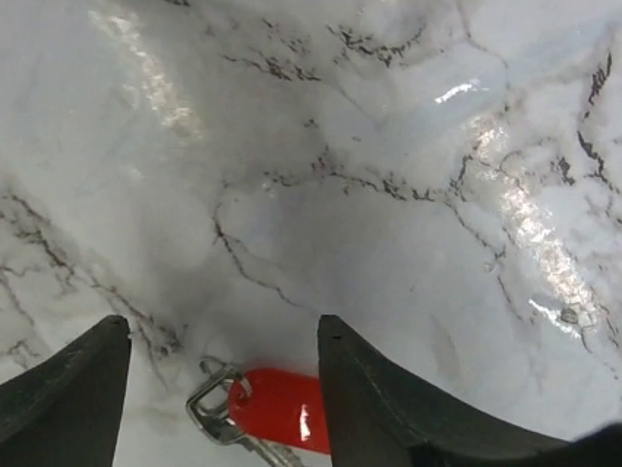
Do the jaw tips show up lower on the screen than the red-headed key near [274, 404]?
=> no
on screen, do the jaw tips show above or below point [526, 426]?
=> above
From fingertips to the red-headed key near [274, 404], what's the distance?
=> 1.2 in
